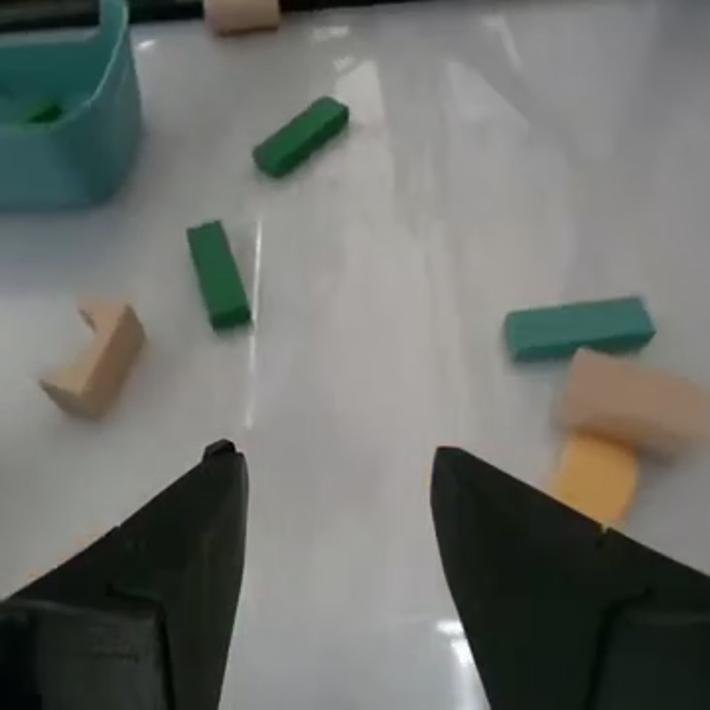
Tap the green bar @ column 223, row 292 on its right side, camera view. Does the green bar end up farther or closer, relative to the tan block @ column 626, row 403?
farther
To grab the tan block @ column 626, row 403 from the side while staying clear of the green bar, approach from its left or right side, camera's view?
right
